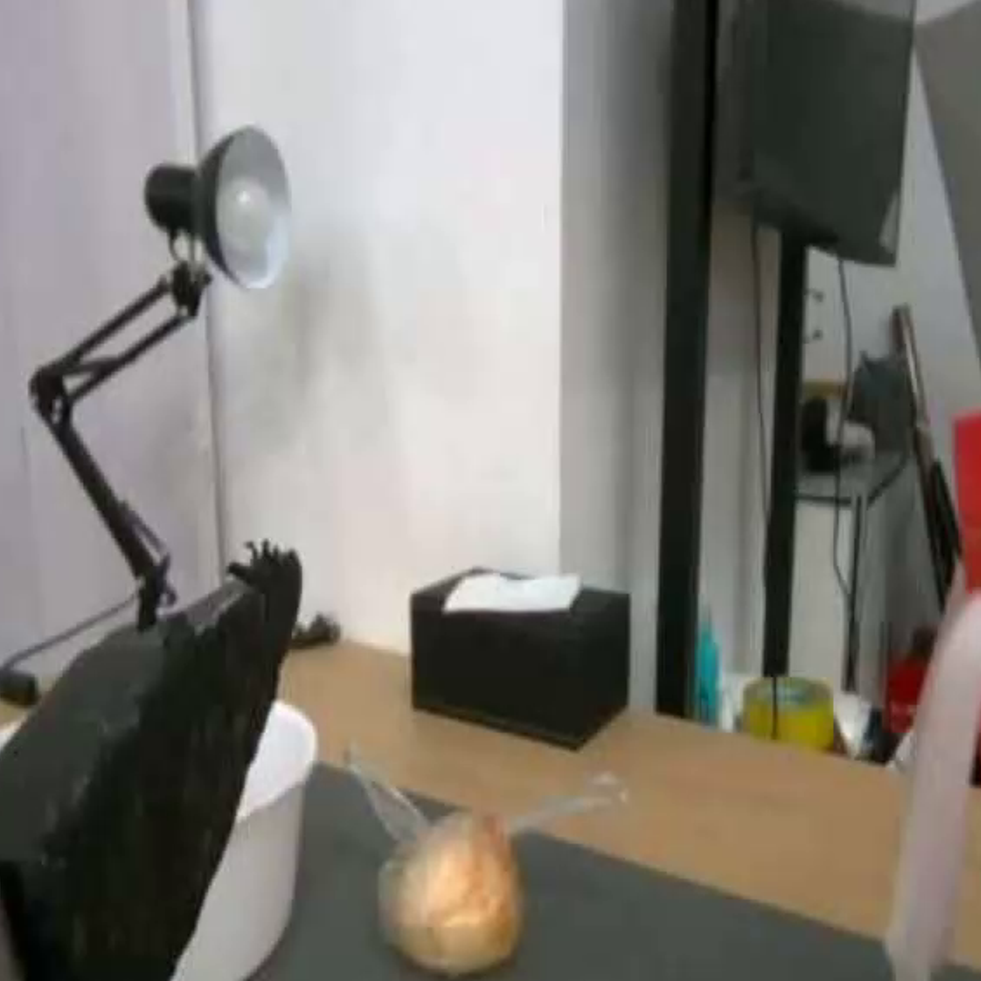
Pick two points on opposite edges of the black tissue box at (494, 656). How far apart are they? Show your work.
Real span: about 22.4 cm
Edge pixels: (412, 645), (627, 674)
Apparent span = sqrt((627 - 412)^2 + (674 - 645)^2) = 217 px
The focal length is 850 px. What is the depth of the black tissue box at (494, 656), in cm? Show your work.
Depth = focal length * real span / apparent span = 850 * 22.4 / 217 = 87.7 cm
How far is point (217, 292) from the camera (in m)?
1.112
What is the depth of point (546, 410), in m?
0.922
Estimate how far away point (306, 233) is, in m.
1.037
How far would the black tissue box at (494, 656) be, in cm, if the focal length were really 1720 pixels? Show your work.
Depth = focal length * real span / apparent span = 1720 * 22.4 / 217 = 177.5 cm
